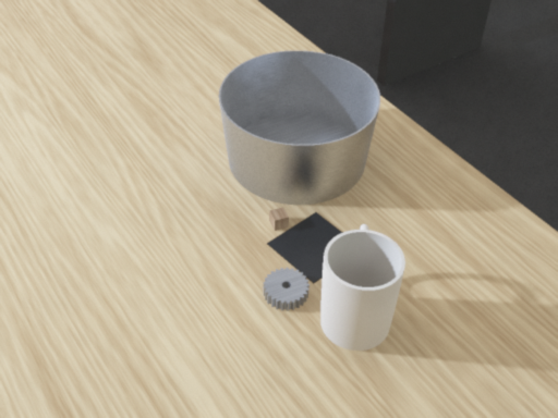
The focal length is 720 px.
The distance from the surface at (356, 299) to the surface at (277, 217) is 233 mm.
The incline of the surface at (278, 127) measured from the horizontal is 0 degrees.
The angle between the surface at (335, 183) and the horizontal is 85 degrees.
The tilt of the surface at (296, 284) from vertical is 89 degrees.
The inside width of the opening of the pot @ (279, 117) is 223 mm.
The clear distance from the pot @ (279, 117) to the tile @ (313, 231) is 18 mm.
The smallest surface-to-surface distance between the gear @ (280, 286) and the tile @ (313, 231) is 8 mm.
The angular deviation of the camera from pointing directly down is 46 degrees.
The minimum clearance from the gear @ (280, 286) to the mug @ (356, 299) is 23 mm.
